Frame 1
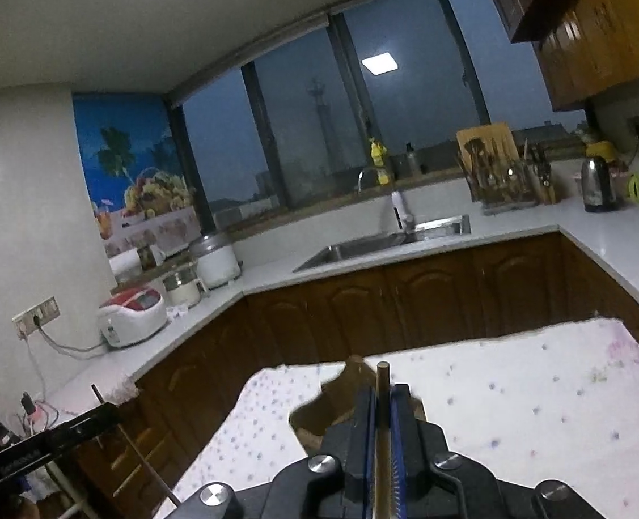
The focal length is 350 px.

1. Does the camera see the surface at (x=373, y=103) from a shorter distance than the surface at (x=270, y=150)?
Yep.
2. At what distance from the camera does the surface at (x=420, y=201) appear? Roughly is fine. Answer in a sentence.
In camera coordinates, the surface at (x=420, y=201) has a depth of 178 cm.
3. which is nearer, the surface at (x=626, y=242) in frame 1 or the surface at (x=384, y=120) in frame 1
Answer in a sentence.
Between the surface at (x=626, y=242) in frame 1 and the surface at (x=384, y=120) in frame 1, the one more in the foreground is the surface at (x=626, y=242) in frame 1.
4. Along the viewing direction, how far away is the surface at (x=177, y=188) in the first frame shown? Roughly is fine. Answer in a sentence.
The camera's distance to the surface at (x=177, y=188) in the first frame shown comes out to 235 cm.
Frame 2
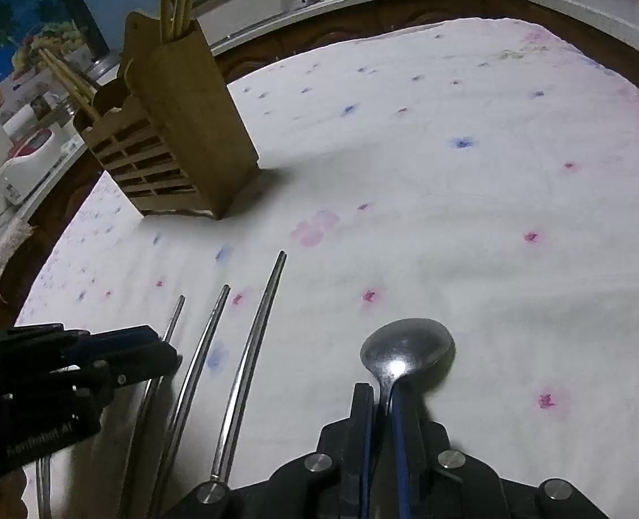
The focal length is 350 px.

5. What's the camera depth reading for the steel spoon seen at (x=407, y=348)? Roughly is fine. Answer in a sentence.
Judging by eye, the steel spoon seen at (x=407, y=348) is 12 cm from the camera.
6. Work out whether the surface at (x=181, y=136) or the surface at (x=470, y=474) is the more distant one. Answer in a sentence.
For the surface at (x=181, y=136) versus the surface at (x=470, y=474), the deeper object is the surface at (x=181, y=136).
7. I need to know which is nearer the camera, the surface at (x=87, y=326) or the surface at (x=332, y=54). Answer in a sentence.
Between the surface at (x=87, y=326) and the surface at (x=332, y=54), the one that comes first in depth is the surface at (x=87, y=326).
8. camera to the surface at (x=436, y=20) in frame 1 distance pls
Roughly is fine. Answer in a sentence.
The range from the camera to the surface at (x=436, y=20) in frame 1 is 165 cm.
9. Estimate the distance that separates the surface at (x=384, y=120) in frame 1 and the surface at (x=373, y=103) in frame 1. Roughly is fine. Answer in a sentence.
distance from the surface at (x=384, y=120) in frame 1 to the surface at (x=373, y=103) in frame 1 is roughly 13 cm
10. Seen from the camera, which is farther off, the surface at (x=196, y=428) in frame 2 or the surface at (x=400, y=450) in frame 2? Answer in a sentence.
Comparing the surface at (x=400, y=450) in frame 2 and the surface at (x=196, y=428) in frame 2, the more distant object is the surface at (x=196, y=428) in frame 2.
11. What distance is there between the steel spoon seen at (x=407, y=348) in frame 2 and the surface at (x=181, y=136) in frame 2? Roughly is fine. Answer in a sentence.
A straight line from the steel spoon seen at (x=407, y=348) in frame 2 to the surface at (x=181, y=136) in frame 2 would be 20 cm long.
